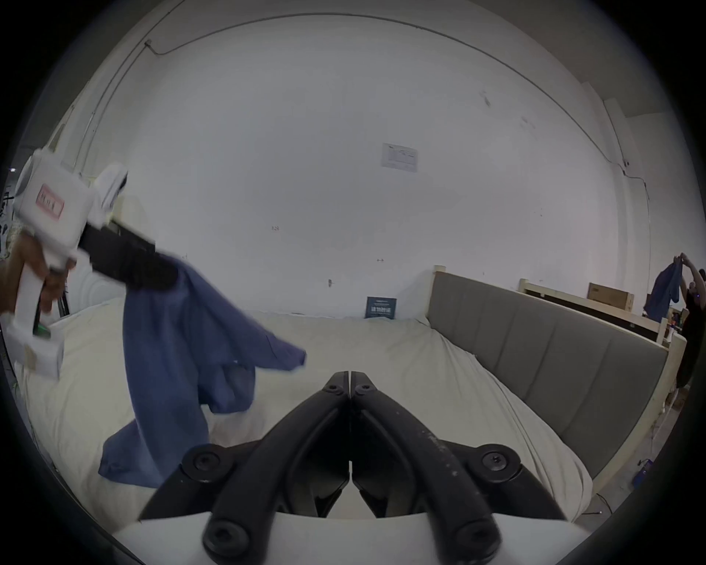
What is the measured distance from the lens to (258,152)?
1.003 meters

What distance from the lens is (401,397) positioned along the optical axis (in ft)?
1.604

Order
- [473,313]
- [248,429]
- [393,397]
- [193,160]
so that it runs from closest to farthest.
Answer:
[248,429] < [393,397] < [473,313] < [193,160]

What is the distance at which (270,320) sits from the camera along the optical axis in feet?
3.136

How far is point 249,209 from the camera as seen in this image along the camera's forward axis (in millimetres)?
1061

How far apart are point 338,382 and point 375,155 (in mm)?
1268

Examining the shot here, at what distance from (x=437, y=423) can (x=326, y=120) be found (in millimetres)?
1488

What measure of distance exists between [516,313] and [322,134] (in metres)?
1.287

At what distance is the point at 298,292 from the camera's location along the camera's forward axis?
1.165m

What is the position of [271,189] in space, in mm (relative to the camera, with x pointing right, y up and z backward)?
(-465, 530, -1056)

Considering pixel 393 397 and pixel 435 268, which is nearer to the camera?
pixel 393 397

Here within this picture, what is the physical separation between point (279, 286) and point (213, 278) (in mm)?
438

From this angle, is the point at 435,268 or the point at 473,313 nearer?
the point at 473,313

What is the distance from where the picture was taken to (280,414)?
39.5 centimetres

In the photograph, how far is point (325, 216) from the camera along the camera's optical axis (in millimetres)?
1112

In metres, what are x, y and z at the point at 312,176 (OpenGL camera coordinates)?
(-0.233, 0.602, -1.066)

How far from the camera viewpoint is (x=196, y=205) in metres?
1.015

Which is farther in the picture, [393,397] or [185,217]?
[185,217]

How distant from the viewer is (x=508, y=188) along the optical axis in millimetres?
1164

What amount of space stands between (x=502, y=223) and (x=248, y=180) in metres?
1.690

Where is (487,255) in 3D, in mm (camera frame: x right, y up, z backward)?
(918, 190, -1231)

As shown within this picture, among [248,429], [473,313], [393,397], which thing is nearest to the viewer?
[248,429]

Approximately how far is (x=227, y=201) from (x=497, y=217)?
176.4cm
